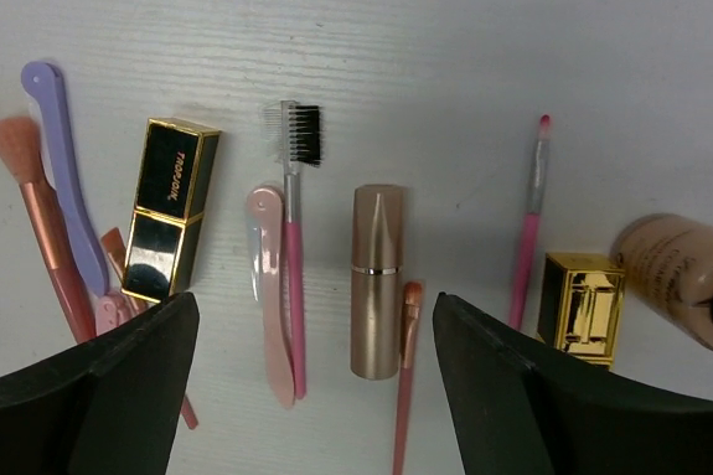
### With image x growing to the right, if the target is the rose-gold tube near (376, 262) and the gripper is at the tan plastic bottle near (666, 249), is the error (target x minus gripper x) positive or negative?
negative

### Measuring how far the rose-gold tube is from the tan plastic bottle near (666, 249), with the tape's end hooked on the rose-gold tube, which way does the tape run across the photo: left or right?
right

